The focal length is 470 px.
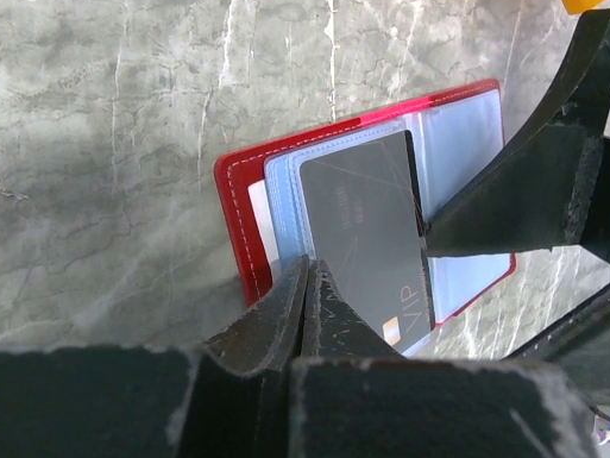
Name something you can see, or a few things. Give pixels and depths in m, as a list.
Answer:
- grey credit card (366, 224): 0.171 m

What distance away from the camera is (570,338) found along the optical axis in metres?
0.110

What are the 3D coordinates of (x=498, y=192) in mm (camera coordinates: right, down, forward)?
(79, -15, 184)

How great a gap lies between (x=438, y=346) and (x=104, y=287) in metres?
0.162

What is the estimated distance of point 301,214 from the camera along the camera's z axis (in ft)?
0.501

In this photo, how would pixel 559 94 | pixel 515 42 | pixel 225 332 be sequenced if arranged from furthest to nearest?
pixel 515 42, pixel 559 94, pixel 225 332

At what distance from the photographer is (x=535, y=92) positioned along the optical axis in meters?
0.256

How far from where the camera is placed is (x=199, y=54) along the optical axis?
0.127 meters

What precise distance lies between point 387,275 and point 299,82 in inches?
3.14

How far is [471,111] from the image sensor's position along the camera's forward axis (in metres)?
0.210

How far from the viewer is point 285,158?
0.147 m

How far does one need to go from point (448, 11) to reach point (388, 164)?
0.079 m

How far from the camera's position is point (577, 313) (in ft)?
1.146

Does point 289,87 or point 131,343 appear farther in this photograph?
point 289,87

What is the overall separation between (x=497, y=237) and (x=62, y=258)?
0.525ft

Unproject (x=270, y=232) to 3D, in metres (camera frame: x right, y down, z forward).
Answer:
(-0.011, 0.001, 0.148)

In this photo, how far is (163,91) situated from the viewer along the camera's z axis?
123 mm

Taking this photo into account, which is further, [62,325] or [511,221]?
[511,221]
